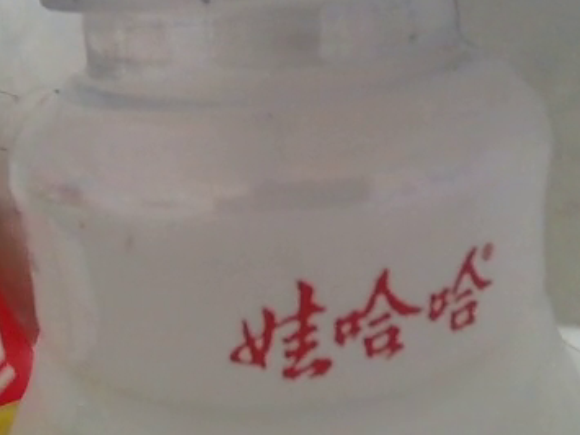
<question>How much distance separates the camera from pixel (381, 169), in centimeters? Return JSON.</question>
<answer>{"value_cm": 5.4}</answer>
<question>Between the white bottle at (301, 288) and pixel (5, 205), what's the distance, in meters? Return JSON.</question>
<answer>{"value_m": 0.102}</answer>
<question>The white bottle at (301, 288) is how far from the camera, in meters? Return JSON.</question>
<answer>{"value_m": 0.054}</answer>
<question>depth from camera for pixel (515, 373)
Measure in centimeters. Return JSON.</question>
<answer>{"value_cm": 6.4}</answer>
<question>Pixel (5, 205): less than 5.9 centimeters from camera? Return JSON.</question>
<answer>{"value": false}</answer>
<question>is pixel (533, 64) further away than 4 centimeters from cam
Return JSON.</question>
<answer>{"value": true}</answer>
